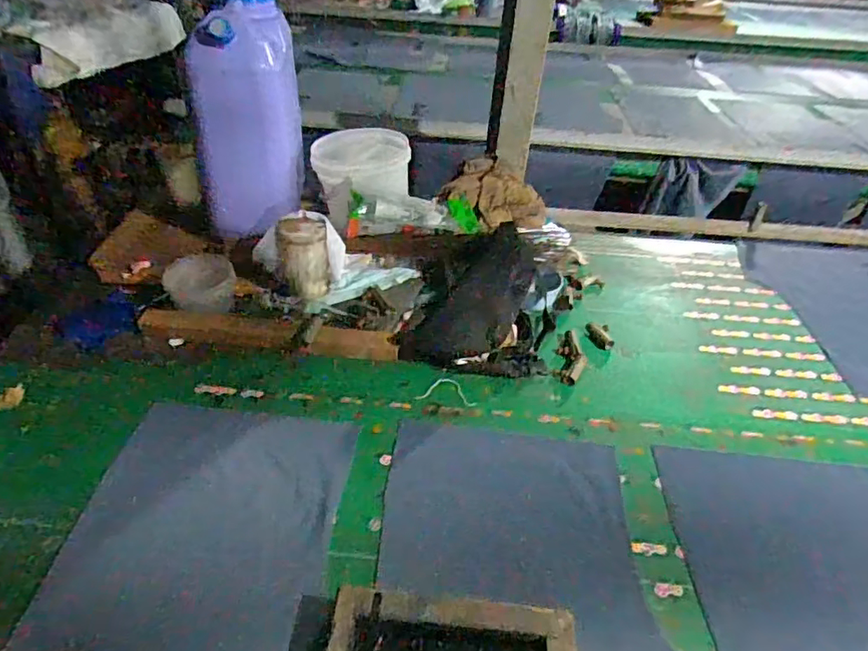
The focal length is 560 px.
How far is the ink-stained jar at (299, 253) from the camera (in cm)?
99.2
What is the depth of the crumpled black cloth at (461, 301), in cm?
99.6
